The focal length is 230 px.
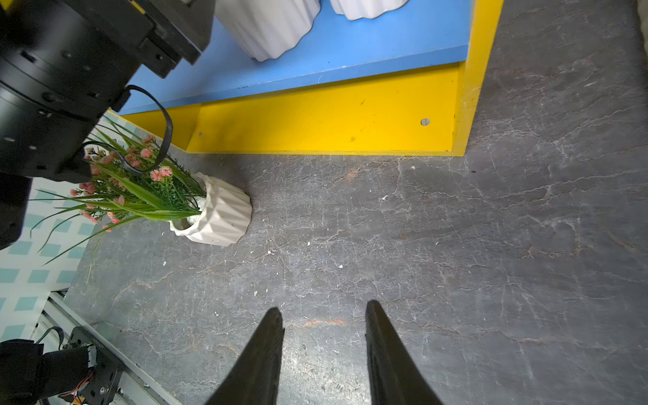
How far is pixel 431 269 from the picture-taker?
235mm

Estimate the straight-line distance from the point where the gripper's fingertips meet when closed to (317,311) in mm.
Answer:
195

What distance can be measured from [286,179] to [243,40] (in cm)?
18.1

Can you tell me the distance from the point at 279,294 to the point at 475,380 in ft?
0.715

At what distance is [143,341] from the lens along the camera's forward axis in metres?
0.387

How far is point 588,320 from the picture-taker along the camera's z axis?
17.9 centimetres

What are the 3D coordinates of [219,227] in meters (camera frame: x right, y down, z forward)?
(-0.138, 0.041, 0.318)

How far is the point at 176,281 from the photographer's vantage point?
0.395 meters

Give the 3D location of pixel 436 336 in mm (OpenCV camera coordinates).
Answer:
(114, 126, 218)

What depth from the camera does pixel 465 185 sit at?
24.4 centimetres

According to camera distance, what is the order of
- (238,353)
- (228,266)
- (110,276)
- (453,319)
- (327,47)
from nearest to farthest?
(327,47) < (453,319) < (238,353) < (228,266) < (110,276)

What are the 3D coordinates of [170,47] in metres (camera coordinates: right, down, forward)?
(-0.100, -0.094, 0.153)

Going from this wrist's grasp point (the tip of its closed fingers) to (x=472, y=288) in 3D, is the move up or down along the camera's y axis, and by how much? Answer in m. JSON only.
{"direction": "down", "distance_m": 0.031}

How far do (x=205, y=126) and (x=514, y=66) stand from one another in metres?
0.509

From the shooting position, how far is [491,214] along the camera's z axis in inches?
8.92

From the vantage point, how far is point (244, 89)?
0.767 ft

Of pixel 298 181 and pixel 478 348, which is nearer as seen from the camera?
pixel 478 348

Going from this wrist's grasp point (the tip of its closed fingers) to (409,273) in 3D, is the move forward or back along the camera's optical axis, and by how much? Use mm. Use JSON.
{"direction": "forward", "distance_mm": 148}

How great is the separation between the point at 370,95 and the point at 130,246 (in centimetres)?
55.8

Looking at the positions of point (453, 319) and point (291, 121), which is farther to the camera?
point (291, 121)

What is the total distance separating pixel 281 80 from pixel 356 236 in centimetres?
18.1

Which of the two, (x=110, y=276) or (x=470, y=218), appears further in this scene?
(x=110, y=276)

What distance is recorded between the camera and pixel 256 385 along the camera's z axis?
0.228 ft

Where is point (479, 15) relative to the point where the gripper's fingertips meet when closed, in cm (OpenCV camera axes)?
(8.4, -13.9, 2.4)

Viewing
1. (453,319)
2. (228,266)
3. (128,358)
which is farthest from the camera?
(128,358)

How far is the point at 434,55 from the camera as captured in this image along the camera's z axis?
149mm

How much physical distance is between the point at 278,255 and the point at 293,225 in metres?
0.045
